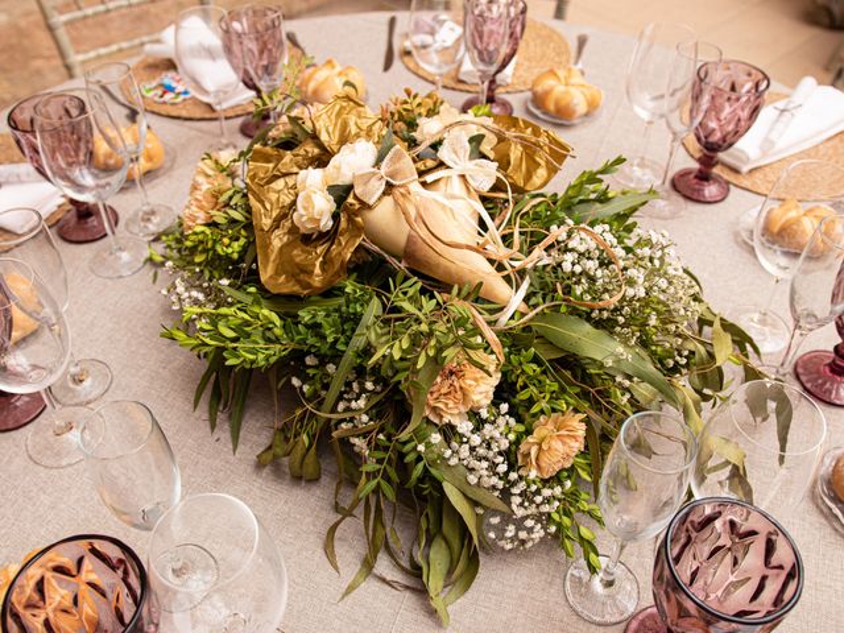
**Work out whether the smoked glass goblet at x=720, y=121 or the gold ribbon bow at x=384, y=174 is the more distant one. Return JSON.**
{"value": "smoked glass goblet"}

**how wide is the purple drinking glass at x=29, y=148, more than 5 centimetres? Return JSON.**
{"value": true}

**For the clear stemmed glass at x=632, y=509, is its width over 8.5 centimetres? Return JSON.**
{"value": false}

